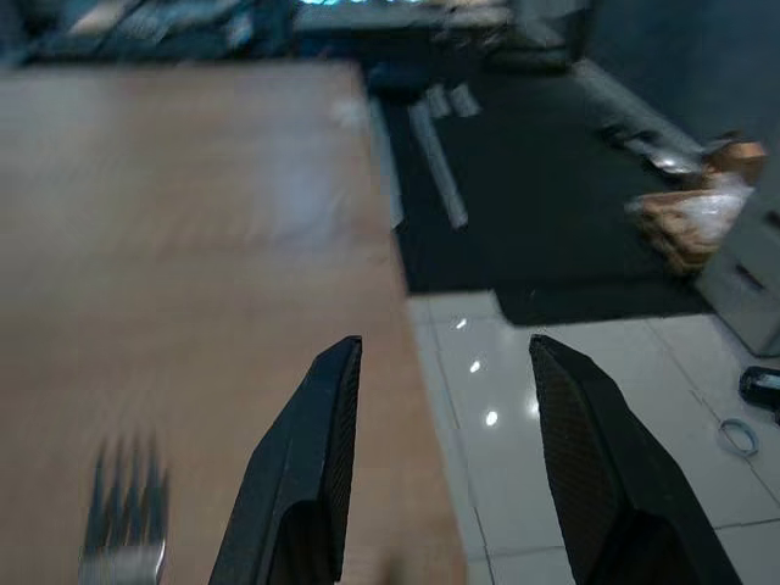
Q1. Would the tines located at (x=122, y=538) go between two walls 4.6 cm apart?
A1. yep

